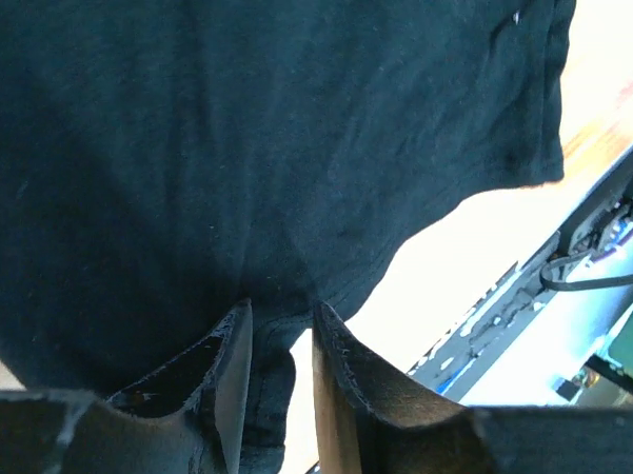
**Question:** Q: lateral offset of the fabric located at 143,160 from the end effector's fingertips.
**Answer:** Left by 3.1 centimeters

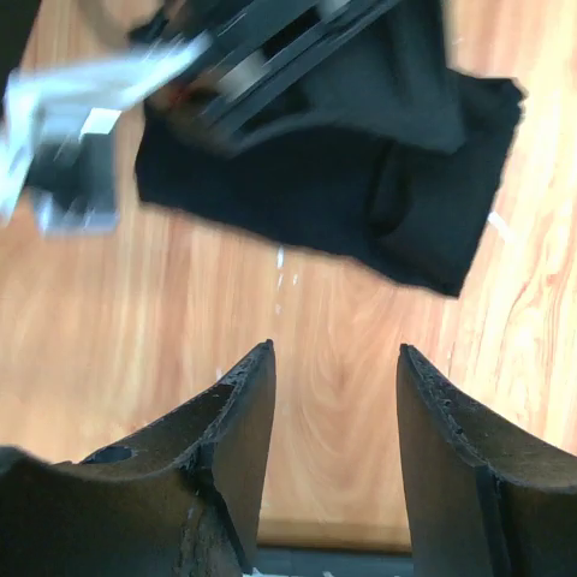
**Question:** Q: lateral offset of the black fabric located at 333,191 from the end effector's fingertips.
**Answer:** Left by 0.3 centimeters

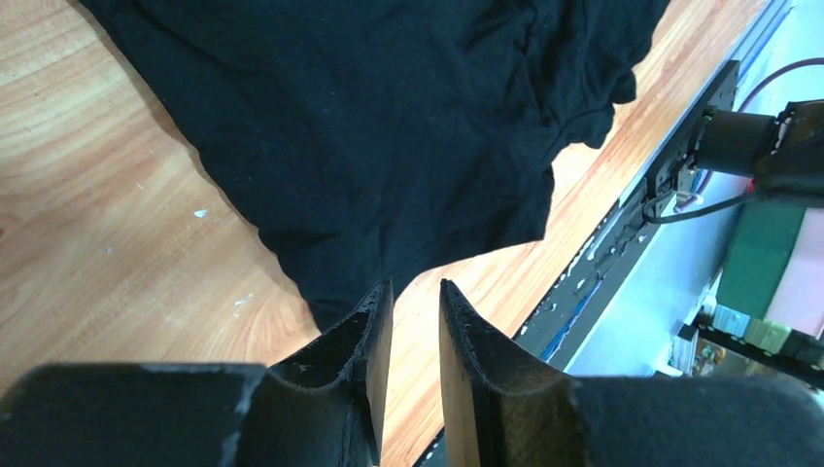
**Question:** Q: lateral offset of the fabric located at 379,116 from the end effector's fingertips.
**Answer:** Left by 1.5 centimeters

